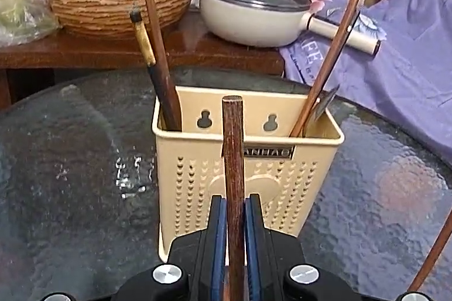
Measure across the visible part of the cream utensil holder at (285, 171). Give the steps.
True span ≈ 13.3 cm
Edges: (157, 174), (330, 164)
Apparent span = √((330 - 157)² + (174 - 164)²) = 173 px
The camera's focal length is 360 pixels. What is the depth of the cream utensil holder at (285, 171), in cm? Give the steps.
Distance from the camera = focal length × true span / apparent span = 360 × 13.3 / 173 = 27.7 cm
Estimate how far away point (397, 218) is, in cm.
41.8
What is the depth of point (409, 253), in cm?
36.5
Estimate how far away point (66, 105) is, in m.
0.538
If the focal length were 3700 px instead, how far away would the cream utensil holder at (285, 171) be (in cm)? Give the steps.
Distance from the camera = focal length × true span / apparent span = 3700 × 13.3 / 173 = 284.5 cm
